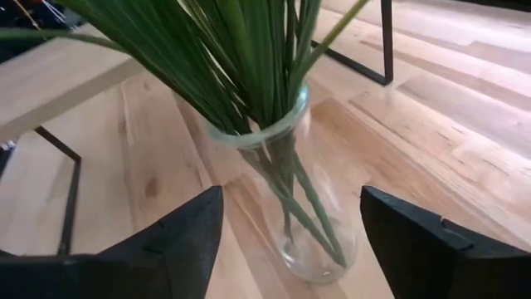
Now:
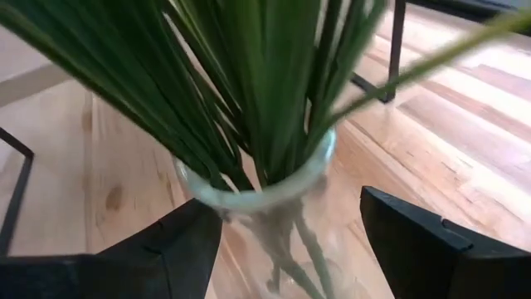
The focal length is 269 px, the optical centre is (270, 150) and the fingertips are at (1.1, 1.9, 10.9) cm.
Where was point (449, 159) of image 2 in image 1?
[443, 128]
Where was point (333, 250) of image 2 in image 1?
[334, 208]
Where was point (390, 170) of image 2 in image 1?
[389, 143]
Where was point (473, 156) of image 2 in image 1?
[465, 124]
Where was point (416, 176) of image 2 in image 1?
[413, 145]
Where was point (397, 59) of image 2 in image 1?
[390, 43]
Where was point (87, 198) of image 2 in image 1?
[129, 190]
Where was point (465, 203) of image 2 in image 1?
[457, 164]
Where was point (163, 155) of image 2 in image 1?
[189, 148]
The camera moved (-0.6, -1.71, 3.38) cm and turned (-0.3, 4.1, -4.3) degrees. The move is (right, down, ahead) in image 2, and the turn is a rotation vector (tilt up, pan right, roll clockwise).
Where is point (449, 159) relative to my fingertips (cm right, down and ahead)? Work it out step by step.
Same point in image 1: (443, 128)
Lens distortion: small
With the camera's turn undone = (443, 128) rotated by (0.3, -4.1, 4.3) degrees = (418, 139)
Disparity in x = 418 − 449 = -31 px
Pixels from centre = 418 − 270 = 148 px
Depth = (focal length × move right − pixels from centre × move ahead) / disparity = (269 × (-0.6) − 148 × 3.38) / (-31) = (-161.4 − 500.24) / (-31) = -661.64 / (-31) = 21.3 cm
Right of the camera = (x − centre x) × depth / focal length = (449 − 270) × 21.3 / 269 = 14.2 cm
Down from the camera = (y − centre y) × depth / focal length = (159 − 150) × 21.3 / 269 = 0.7 cm
From the fingertips = (right, down, depth) − fingertips = (14.2, 0.7, 21.3) − (1.1, 1.9, 10.9) = (13.1, -1.2, 10.4) cm
Is that point where the fingertips would close? no
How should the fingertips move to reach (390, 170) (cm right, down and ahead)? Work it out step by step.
Same point in image 1: (389, 143)
Lens distortion: small
With the camera's turn undone = (389, 143) rotated by (0.3, -4.1, 4.3) degrees = (367, 150)
Disparity in x = 367 − 390 = -23 px
Pixels from centre = 367 − 270 = 97 px
Depth = (focal length × move right − pixels from centre × move ahead) / disparity = (269 × (-0.6) − 97 × 3.38) / (-23) = (-161.4 − 327.86) / (-23) = -489.26 / (-23) = 21.3 cm
Right of the camera = (x − centre x) × depth / focal length = (390 − 270) × 21.3 / 269 = 9.5 cm
Down from the camera = (y − centre y) × depth / focal length = (170 − 150) × 21.3 / 269 = 1.6 cm
From the fingertips = (right, down, depth) − fingertips = (9.5, 1.6, 21.3) − (1.1, 1.9, 10.9) = (8.4, -0.3, 10.4) cm
Is that point where the fingertips would close? no
